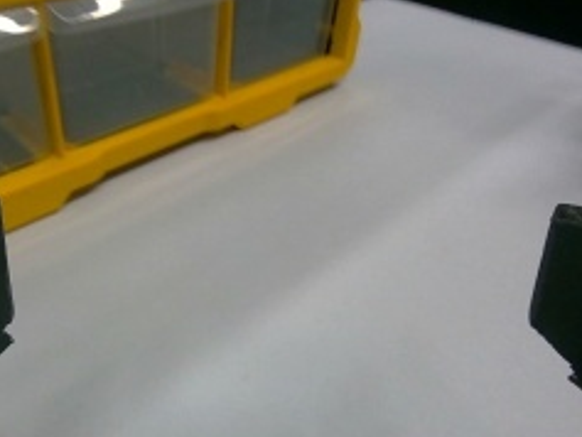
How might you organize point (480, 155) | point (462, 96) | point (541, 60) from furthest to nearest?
point (541, 60) → point (462, 96) → point (480, 155)

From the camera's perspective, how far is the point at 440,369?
23.1 centimetres

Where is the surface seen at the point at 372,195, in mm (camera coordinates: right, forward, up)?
(47, 326, 14)

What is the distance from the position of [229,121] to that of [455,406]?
21.9 centimetres

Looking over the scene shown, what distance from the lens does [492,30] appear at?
1.967ft

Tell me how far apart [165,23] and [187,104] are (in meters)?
0.057

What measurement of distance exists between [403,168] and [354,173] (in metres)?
0.035

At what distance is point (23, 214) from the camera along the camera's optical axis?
0.260 m

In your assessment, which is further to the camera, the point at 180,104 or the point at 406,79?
the point at 406,79

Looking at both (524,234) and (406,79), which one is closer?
(524,234)

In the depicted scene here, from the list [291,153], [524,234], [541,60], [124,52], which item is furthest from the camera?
[541,60]

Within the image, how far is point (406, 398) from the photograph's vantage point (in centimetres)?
21.7

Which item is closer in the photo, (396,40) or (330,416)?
(330,416)

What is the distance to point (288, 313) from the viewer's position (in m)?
0.243

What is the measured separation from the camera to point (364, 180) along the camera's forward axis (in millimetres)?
338

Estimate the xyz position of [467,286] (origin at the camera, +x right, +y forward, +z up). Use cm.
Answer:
(8.5, 27.4, -3.3)

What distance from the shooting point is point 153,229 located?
276 mm

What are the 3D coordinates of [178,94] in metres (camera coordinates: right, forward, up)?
(-0.070, 0.323, 0.077)

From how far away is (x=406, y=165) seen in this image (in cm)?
35.8

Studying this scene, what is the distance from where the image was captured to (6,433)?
0.588 feet

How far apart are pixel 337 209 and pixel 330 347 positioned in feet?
0.324

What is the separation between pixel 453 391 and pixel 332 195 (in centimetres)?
13.4

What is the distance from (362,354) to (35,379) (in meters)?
0.132
